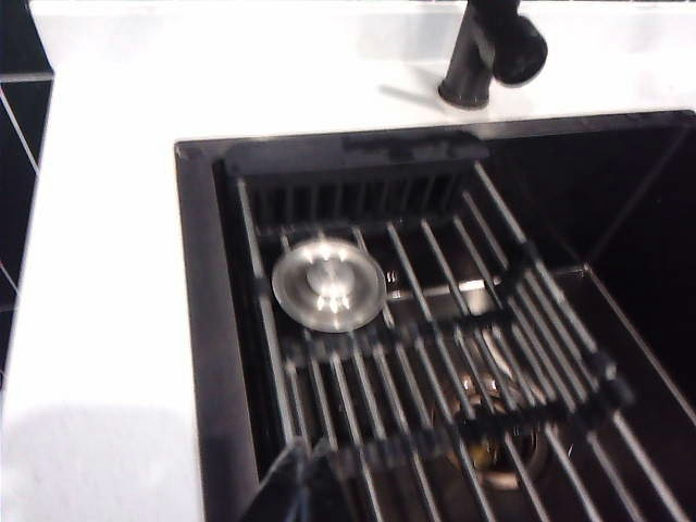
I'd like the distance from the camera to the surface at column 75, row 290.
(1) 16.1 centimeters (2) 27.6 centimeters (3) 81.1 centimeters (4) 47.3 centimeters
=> 2
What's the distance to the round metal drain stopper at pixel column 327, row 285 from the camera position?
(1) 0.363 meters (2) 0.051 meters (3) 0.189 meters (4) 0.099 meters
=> 1
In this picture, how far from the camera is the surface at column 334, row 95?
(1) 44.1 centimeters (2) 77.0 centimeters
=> 1
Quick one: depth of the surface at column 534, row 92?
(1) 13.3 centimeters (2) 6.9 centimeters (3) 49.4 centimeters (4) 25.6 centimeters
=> 3
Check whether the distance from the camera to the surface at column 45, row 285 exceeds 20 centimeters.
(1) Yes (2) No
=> 1
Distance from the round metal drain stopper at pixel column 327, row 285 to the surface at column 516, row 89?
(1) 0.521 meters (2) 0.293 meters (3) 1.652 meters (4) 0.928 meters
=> 2
